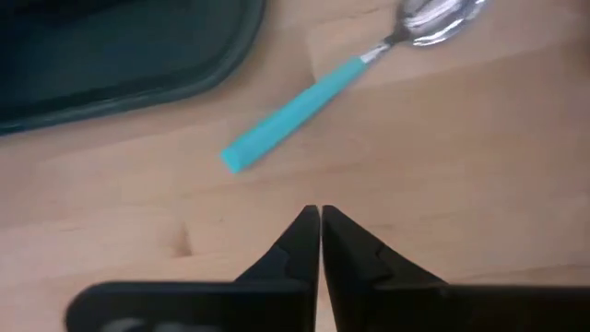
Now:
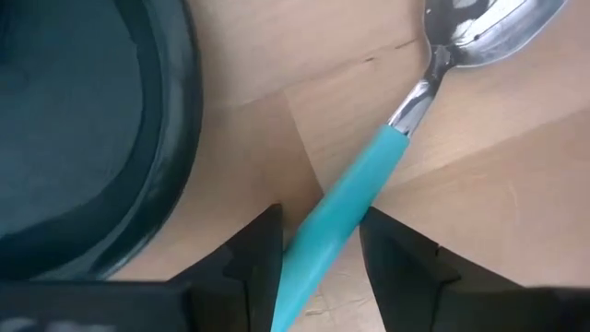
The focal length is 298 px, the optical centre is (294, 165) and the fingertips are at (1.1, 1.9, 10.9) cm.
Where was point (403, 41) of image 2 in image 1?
[370, 9]
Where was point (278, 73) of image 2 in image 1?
[305, 16]
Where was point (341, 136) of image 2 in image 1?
[332, 59]
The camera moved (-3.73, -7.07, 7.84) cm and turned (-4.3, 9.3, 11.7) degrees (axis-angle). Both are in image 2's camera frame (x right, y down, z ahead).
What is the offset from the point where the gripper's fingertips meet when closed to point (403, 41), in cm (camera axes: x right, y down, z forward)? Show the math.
In image 1: (370, 9)
Lens distortion: small
With the camera's turn undone = (370, 9) rotated by (4.3, -9.3, -11.7) degrees = (287, -25)
Disparity in x = 287 - 403 = -116 px
Pixels from centre = 287 - 294 = -7 px
Depth = (focal length · move right - pixels from centre · move ahead) / disparity = (298 · (-3.73) - (-7) · 7.84) / (-116) = (-1111.54 - (-54.88)) / (-116) = -1056.66 / (-116) = 9.1 cm
Right of the camera = (x - centre x) · depth / focal length = (403 - 294) · 9.1 / 298 = 3.3 cm
Down from the camera = (y - centre y) · depth / focal length = (41 - 165) · 9.1 / 298 = -3.8 cm
Offset = (right, down, depth) - fingertips = (3.3, -3.8, 9.1) - (1.1, 1.9, 10.9) = (2.2, -5.7, -1.8) cm
Is that point where the fingertips would close? no
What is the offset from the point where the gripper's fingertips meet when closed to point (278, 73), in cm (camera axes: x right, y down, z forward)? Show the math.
In image 1: (305, 16)
Lens distortion: small
With the camera's turn undone = (305, 16) rotated by (4.3, -9.3, -11.7) degrees = (221, -10)
Disparity in y = -10 - 73 = -83 px
Pixels from centre = -10 - 165 = -175 px
Depth = (focal length · move down - pixels from centre · move ahead) / disparity = (298 · (-7.07) - (-175) · 7.84) / (-83) = (-2106.86 - (-1372)) / (-83) = -734.86 / (-83) = 8.9 cm
Right of the camera = (x - centre x) · depth / focal length = (278 - 294) · 8.9 / 298 = -0.5 cm
Down from the camera = (y - centre y) · depth / focal length = (73 - 165) · 8.9 / 298 = -2.7 cm
Offset = (right, down, depth) - fingertips = (-0.5, -2.7, 8.9) - (1.1, 1.9, 10.9) = (-1.6, -4.6, -2.0) cm
Is that point where the fingertips would close? no
